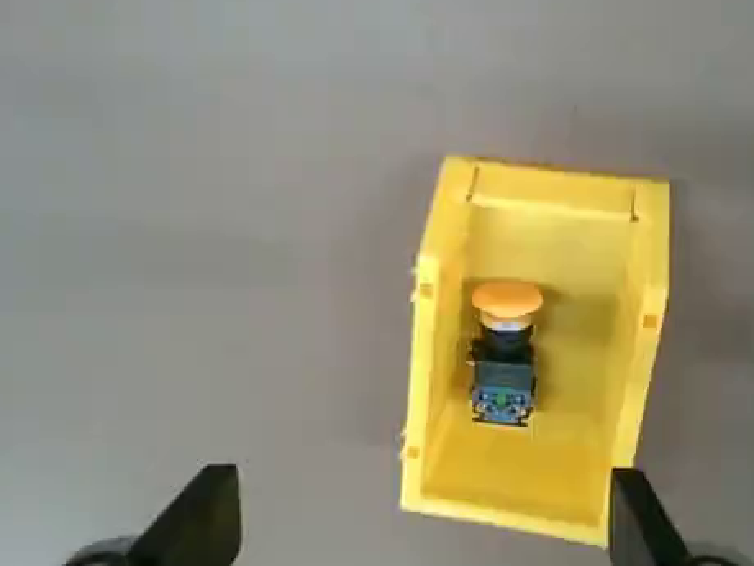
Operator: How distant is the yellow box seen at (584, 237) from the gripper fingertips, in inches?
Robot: 8.9
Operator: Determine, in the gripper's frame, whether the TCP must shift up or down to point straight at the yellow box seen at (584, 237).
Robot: up
